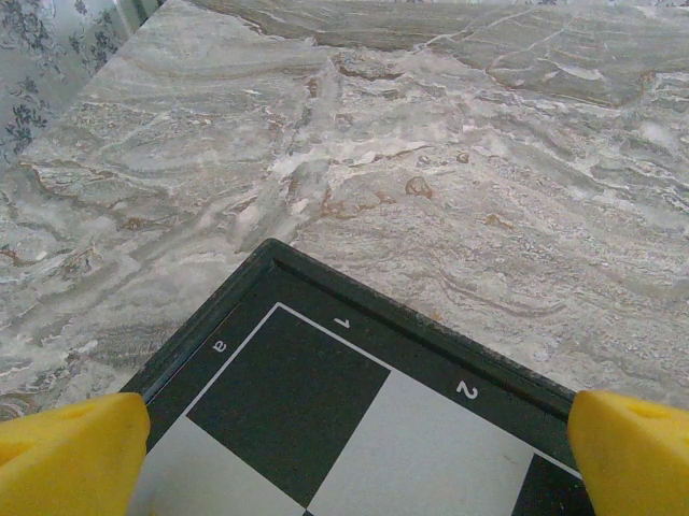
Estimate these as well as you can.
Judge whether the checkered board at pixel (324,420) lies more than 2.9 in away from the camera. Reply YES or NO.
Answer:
YES
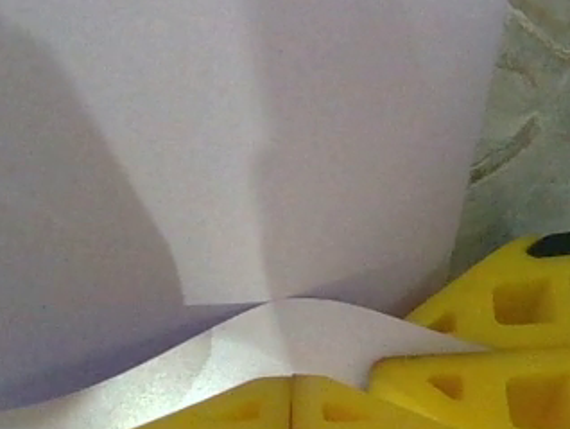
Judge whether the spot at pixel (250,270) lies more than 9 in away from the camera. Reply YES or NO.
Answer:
NO
